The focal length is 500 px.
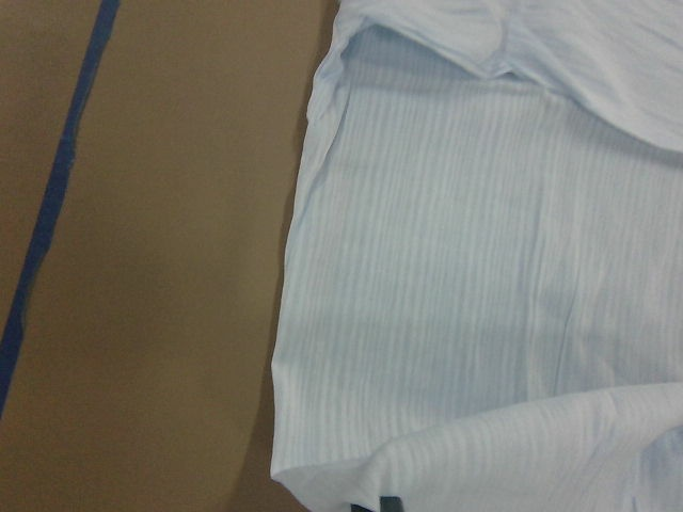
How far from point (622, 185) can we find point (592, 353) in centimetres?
10.6

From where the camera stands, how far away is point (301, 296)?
0.872 ft

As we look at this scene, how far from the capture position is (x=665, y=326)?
0.297m

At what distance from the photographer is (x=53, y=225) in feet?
0.824

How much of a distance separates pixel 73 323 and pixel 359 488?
17.0 centimetres

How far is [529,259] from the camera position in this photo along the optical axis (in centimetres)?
28.9

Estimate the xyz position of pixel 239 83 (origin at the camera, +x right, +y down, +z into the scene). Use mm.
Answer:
(-57, -98, 278)

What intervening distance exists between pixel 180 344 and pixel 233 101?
134 millimetres

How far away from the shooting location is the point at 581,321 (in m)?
0.289

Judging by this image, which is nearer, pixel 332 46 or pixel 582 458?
pixel 582 458

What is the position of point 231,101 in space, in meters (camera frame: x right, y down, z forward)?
(-0.062, -0.087, 0.275)

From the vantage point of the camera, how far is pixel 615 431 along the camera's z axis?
0.230 m

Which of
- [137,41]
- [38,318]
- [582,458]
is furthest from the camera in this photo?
[137,41]

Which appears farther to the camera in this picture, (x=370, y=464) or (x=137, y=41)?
(x=137, y=41)

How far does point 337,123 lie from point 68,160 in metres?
0.143

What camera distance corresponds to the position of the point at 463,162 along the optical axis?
0.291 m

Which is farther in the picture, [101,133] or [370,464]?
[101,133]

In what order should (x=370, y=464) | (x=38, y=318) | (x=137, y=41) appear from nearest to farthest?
1. (x=370, y=464)
2. (x=38, y=318)
3. (x=137, y=41)

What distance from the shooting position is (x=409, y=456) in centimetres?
16.4

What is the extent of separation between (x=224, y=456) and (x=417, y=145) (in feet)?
0.650

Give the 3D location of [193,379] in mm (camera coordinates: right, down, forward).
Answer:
(-75, 61, 252)

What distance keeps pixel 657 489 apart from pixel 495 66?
0.263 m

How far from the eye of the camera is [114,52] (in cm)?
26.8
